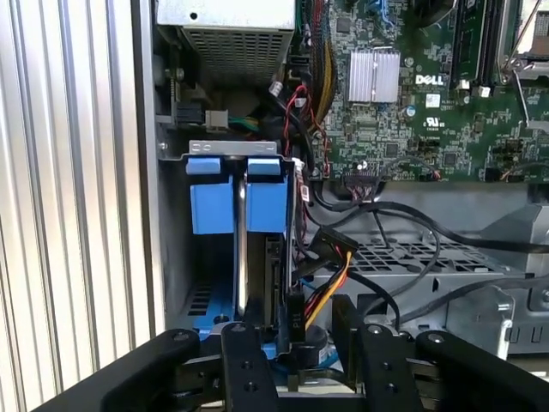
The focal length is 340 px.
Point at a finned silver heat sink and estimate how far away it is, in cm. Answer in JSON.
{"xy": [374, 75], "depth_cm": 29.7}
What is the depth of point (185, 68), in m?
0.19
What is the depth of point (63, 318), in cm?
34.9
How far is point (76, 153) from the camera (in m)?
0.32
